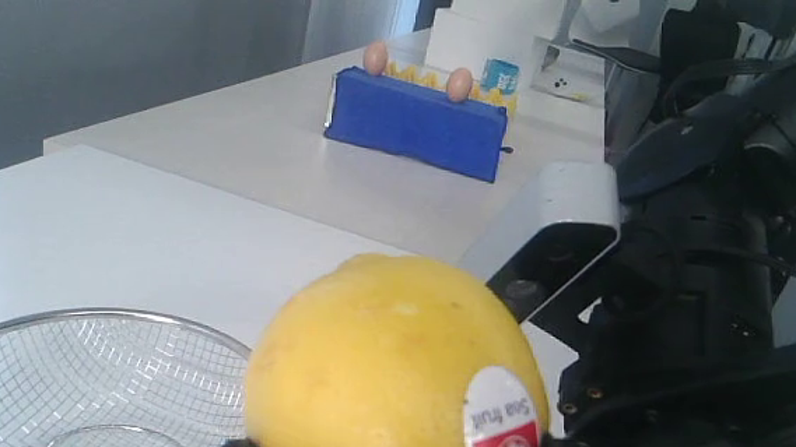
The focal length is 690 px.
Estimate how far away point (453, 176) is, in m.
1.08
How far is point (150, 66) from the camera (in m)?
1.46
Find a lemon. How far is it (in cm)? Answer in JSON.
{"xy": [379, 419], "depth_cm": 10.2}
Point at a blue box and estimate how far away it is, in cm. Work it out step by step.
Pixel: (414, 119)
Edge pixels: (332, 100), (500, 146)
Size in pixels = √((500 - 332)² + (146 - 100)²) = 174 px
Actual size ≈ 28.0 cm
Depth = focal length · actual size / size in pixels = 690 · 28.0 / 174 = 111.0 cm
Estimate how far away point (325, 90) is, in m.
1.43
